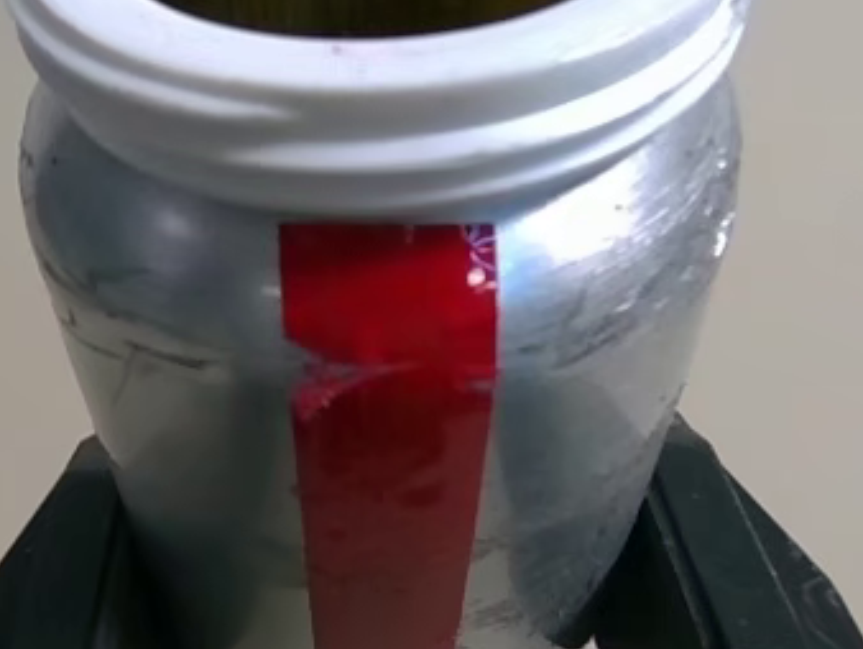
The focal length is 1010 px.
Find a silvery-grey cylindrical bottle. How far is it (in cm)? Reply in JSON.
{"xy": [384, 131], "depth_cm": 5.4}
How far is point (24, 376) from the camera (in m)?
0.278
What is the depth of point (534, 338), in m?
0.061
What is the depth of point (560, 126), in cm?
5.5
